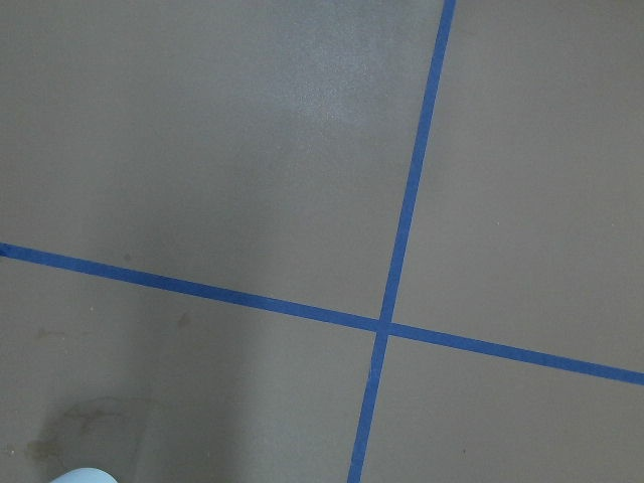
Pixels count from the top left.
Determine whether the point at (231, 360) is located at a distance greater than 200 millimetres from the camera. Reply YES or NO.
YES

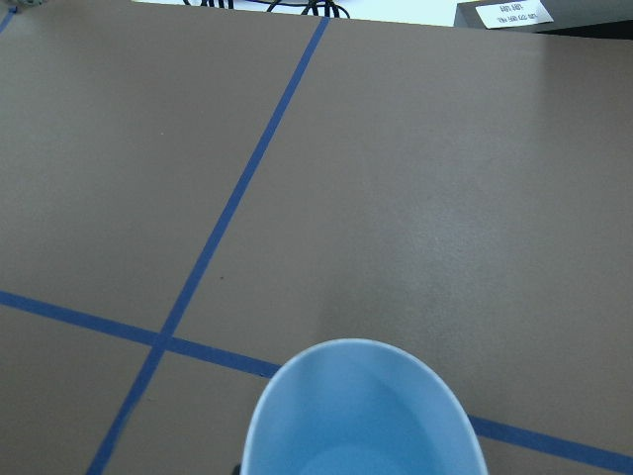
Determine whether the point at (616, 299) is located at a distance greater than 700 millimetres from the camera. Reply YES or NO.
NO

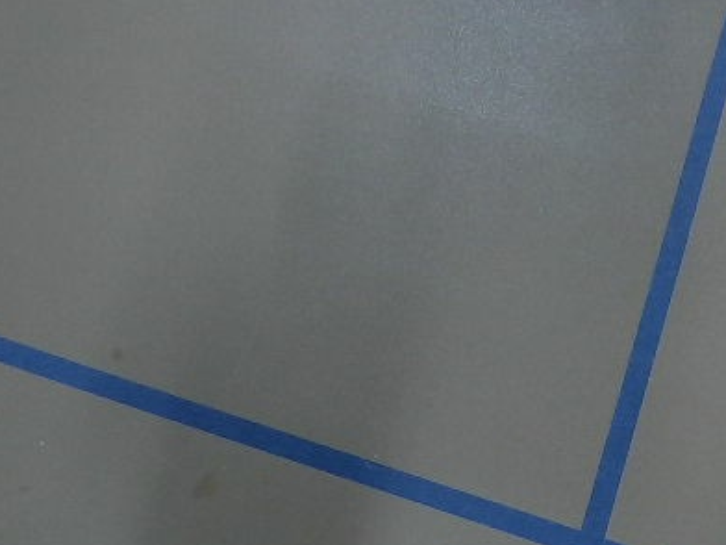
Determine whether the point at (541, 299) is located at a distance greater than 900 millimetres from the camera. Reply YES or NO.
NO

